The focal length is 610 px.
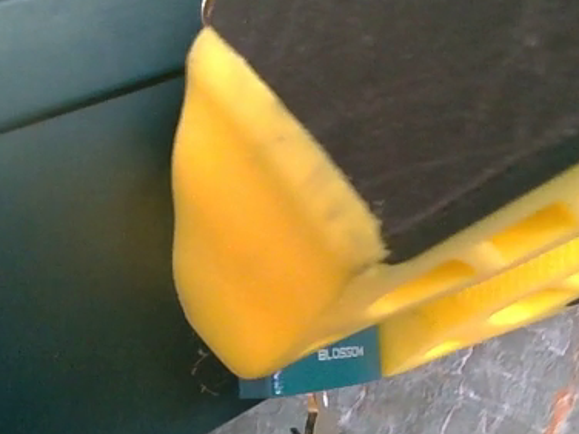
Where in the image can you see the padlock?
(313, 360)

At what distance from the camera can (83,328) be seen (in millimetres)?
82

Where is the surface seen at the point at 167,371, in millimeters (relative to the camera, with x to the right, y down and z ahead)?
(-18, 22, 87)

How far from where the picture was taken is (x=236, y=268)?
67 millimetres

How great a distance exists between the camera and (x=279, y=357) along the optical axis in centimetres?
6.8

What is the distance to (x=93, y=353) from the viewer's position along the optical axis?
0.271 ft

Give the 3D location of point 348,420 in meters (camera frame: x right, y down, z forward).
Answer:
(0.018, 0.061, 0.175)

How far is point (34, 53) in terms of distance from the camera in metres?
0.076

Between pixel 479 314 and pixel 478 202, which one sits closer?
pixel 478 202

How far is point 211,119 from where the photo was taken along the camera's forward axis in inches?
2.54

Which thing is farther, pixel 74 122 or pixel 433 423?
pixel 433 423

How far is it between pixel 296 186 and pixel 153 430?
0.050m

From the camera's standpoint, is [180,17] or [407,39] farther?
[180,17]

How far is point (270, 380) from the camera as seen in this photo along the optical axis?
80mm

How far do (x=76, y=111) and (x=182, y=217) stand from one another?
0.021 metres

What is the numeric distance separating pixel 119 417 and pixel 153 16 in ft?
0.180

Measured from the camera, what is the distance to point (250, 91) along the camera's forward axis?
0.202ft
